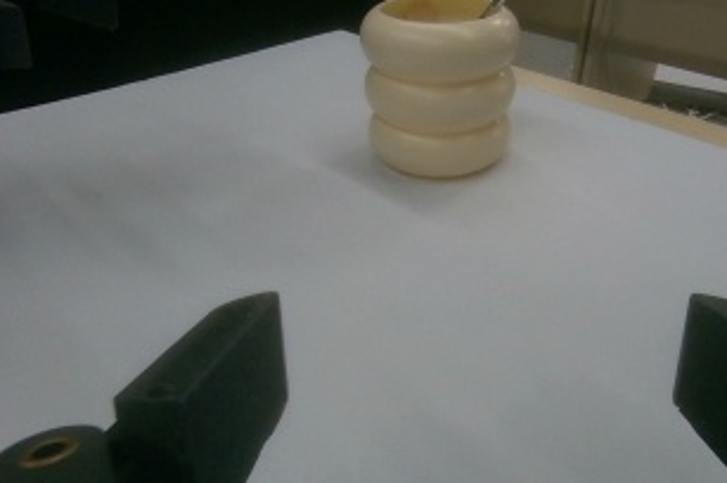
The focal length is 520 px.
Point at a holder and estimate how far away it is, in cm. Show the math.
Location: (441, 84)
Edge pixels: (365, 89), (512, 89)
Span in the image = 512 − 365 = 147 px
True span ≈ 9.7 cm
Depth = focal length × true span / span in the image = 520 × 9.7 / 147 = 34.3 cm
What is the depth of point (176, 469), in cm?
6.6
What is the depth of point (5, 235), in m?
0.306
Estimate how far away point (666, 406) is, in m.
0.214
